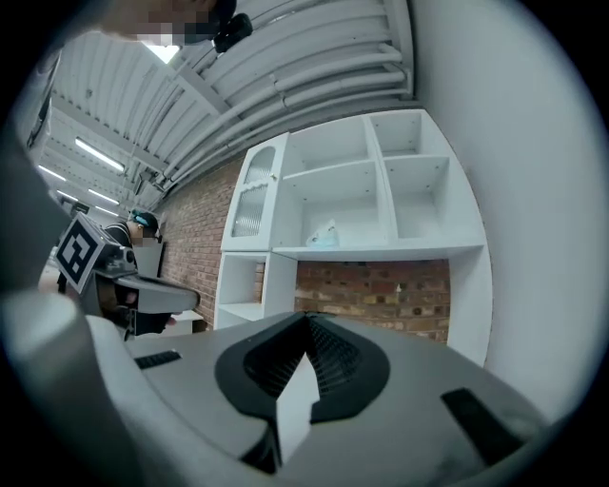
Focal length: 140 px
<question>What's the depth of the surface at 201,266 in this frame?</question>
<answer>Roughly 46.2 in.</answer>
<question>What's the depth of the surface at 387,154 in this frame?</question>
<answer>Roughly 26.1 in.</answer>
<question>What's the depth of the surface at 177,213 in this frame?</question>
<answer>Roughly 71.2 in.</answer>
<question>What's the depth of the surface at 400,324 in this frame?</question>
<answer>Roughly 20.7 in.</answer>
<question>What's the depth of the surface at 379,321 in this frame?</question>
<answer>Roughly 22.3 in.</answer>
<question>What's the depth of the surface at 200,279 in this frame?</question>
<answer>Roughly 44.9 in.</answer>
